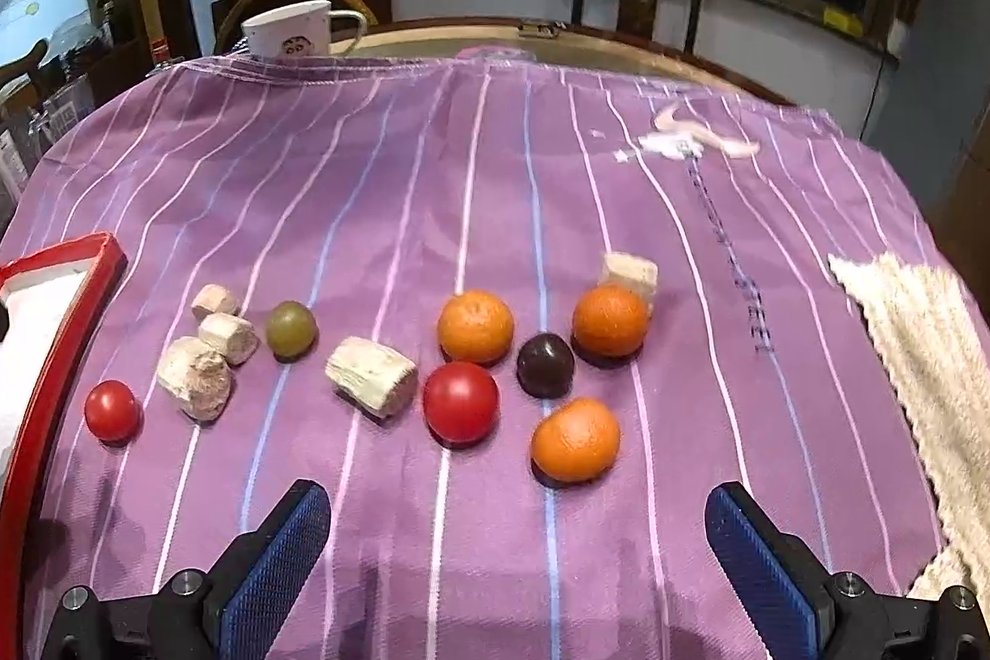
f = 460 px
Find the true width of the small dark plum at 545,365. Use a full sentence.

In reality, the small dark plum at 545,365 is 0.025 m wide.

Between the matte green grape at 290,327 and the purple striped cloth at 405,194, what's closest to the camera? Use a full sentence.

Comparing how far the matte green grape at 290,327 and the purple striped cloth at 405,194 are from the camera, the nearer is the matte green grape.

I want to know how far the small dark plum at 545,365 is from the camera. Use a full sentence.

The depth of the small dark plum at 545,365 is 0.196 m.

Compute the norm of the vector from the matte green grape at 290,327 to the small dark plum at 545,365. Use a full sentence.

The matte green grape at 290,327 and the small dark plum at 545,365 are 0.120 m apart.

